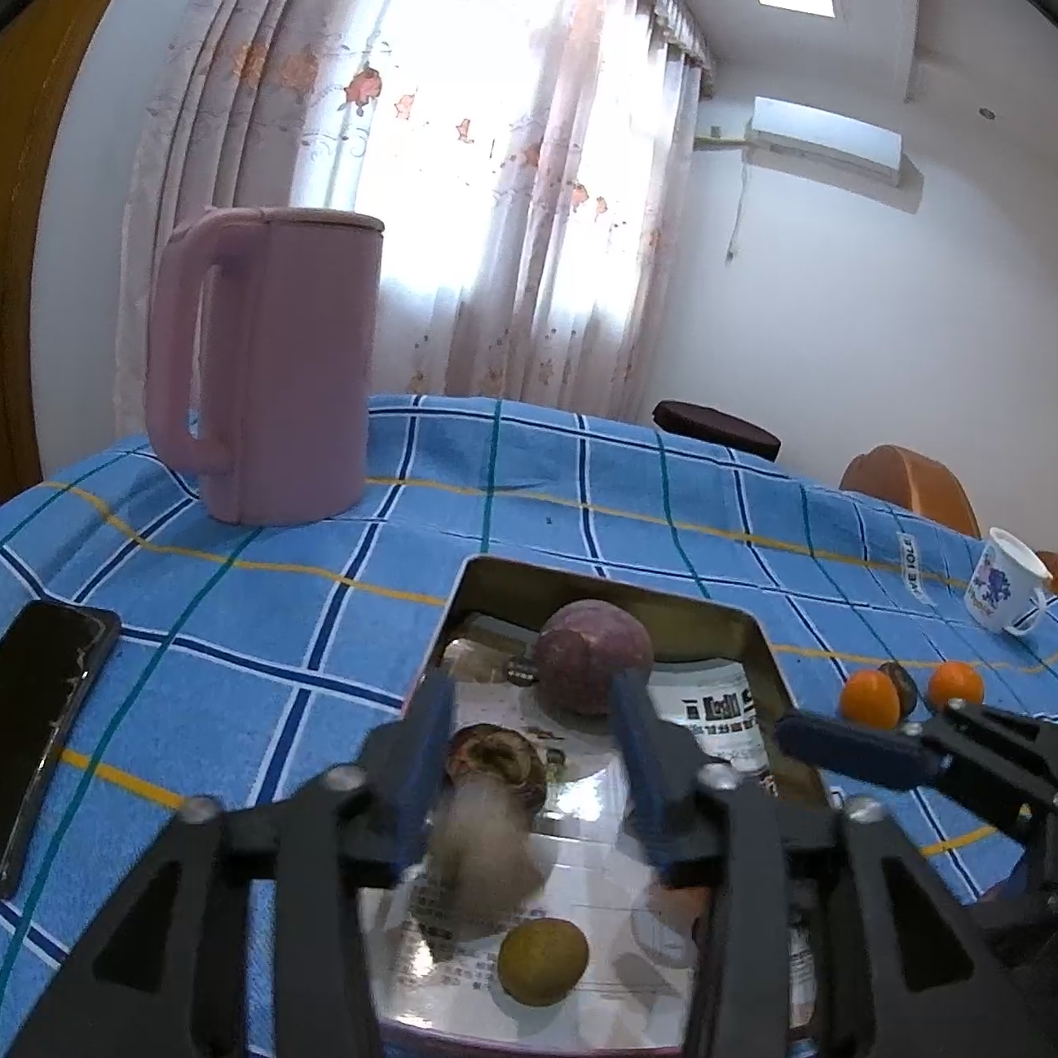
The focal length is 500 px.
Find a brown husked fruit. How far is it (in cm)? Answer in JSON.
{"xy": [492, 758], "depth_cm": 15.8}
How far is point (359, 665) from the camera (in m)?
0.213
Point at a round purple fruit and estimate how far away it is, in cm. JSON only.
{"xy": [596, 668], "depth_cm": 19.3}
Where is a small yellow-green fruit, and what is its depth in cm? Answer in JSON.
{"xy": [542, 961], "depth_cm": 10.0}
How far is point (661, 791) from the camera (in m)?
0.075
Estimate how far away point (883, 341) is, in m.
1.844
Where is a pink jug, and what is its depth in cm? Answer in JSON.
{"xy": [268, 367], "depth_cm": 26.2}
